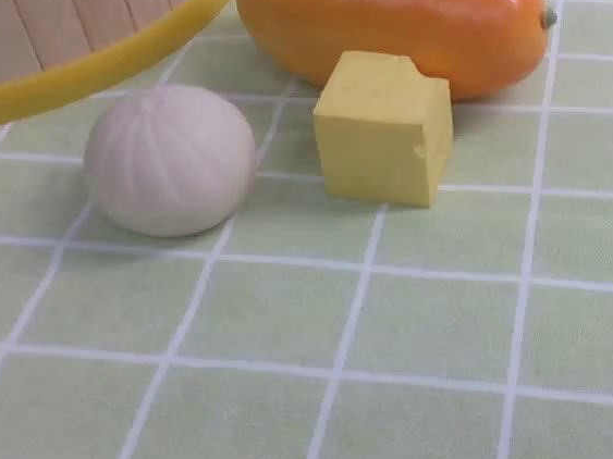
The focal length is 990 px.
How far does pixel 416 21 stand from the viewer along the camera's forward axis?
31.9 centimetres

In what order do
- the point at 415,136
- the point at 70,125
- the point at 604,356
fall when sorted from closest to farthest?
the point at 604,356 → the point at 415,136 → the point at 70,125

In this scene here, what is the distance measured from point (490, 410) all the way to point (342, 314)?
0.056m

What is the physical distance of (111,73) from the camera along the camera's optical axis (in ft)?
1.296

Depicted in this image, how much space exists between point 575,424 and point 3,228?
203 millimetres

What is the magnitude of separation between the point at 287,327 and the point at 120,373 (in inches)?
1.88

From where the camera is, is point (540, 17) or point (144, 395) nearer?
point (144, 395)

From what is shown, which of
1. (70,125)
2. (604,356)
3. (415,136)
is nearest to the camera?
(604,356)

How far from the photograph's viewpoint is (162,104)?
0.311 metres

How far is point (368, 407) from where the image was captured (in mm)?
266

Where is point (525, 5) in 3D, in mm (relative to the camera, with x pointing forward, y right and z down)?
(317, 71, -74)

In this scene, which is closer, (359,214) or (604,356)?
(604,356)

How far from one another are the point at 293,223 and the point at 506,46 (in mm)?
91

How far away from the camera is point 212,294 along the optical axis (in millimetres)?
308

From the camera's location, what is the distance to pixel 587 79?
1.153 ft

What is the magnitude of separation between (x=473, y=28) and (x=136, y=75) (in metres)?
0.147

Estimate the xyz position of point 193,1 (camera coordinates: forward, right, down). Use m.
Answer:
(0.409, -0.045, -0.092)

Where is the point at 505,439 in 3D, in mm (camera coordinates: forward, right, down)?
(251, 51, 54)

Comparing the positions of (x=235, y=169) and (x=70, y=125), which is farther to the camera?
(x=70, y=125)

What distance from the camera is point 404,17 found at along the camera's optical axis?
0.320 m

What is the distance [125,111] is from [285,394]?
0.335 ft

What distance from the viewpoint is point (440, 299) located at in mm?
289

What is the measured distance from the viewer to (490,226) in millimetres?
306
